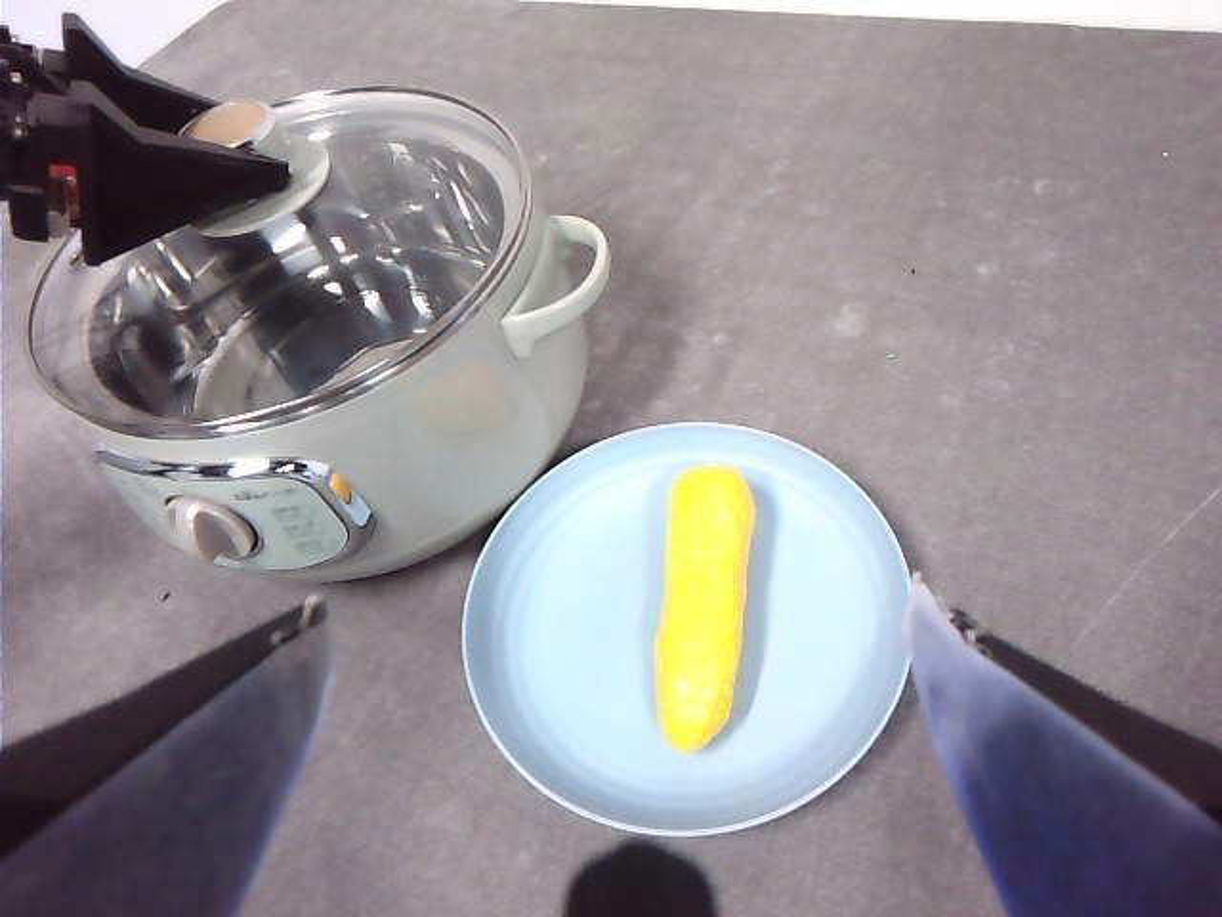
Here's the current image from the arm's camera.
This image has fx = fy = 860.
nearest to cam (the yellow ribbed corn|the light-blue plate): The yellow ribbed corn.
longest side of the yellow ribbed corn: 5 inches.
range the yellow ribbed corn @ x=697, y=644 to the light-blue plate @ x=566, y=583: 3 inches.
